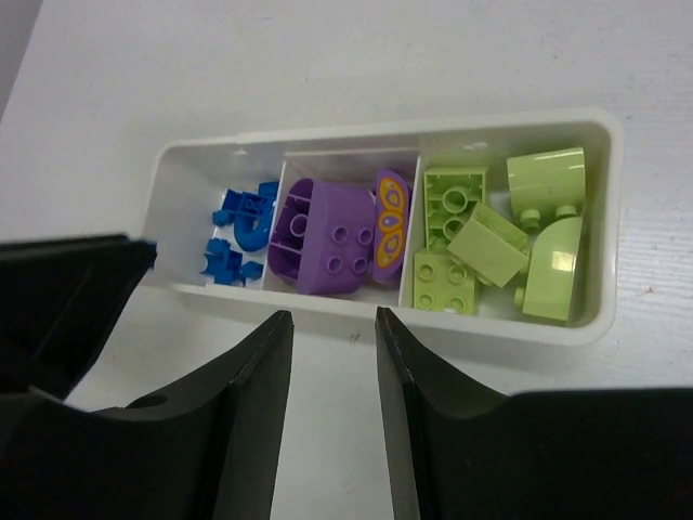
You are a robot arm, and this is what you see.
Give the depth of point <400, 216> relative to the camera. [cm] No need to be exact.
23 centimeters

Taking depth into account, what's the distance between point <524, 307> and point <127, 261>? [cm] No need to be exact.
19 centimeters

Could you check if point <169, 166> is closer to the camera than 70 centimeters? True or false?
true

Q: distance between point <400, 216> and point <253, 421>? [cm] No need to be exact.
16 centimeters

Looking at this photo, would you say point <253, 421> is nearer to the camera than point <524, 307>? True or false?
true

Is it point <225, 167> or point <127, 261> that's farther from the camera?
point <225, 167>

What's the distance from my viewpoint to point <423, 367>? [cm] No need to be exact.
9 centimeters

